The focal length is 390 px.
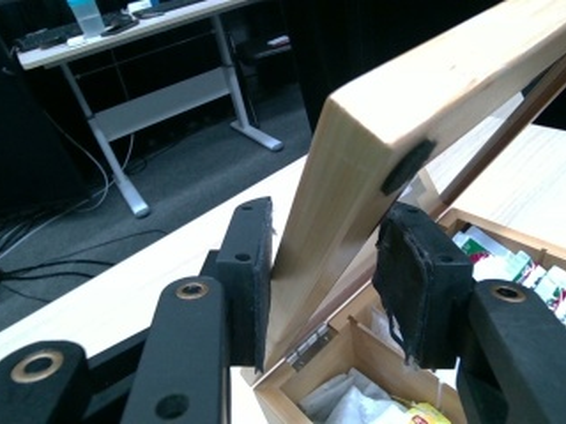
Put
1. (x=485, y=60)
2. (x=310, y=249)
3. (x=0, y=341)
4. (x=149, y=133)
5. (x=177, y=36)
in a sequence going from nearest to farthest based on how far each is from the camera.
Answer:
(x=485, y=60), (x=310, y=249), (x=0, y=341), (x=177, y=36), (x=149, y=133)

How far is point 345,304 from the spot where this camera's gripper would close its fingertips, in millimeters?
175

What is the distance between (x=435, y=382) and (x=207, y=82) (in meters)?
2.153

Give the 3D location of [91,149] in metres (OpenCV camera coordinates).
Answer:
(-0.968, -0.317, 1.960)

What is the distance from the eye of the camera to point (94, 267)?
5.065 feet

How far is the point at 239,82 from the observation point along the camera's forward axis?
2214mm

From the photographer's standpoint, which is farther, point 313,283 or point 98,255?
point 98,255

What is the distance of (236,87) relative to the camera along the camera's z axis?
7.180 ft

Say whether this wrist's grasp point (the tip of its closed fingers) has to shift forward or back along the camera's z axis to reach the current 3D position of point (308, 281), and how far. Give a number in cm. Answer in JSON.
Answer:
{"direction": "back", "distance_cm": 2.0}

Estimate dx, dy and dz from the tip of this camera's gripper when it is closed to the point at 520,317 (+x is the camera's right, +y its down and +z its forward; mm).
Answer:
(28, 10, -49)

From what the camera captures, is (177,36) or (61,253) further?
(177,36)

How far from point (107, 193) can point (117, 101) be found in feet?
1.561

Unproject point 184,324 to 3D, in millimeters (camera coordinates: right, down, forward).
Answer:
(-16, 18, 62)

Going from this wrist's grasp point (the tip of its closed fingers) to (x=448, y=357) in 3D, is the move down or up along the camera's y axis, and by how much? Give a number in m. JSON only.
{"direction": "down", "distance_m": 0.023}

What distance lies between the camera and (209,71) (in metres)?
2.137

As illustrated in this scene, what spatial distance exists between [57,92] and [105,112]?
0.211 m

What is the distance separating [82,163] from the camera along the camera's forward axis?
6.425ft

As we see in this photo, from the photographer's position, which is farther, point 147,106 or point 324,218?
point 147,106

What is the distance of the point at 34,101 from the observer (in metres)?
1.535

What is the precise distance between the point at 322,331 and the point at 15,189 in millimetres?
1987

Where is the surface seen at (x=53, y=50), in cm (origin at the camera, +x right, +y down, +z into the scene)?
(-81.0, -57.3, 137.3)

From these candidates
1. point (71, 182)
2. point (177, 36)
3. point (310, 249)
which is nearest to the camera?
point (310, 249)

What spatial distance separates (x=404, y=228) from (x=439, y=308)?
0.020 m

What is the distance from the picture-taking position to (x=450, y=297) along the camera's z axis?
75 mm

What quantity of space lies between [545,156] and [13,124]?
182.9cm

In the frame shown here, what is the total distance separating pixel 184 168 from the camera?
2.108 meters

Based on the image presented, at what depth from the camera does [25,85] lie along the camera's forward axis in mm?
1494
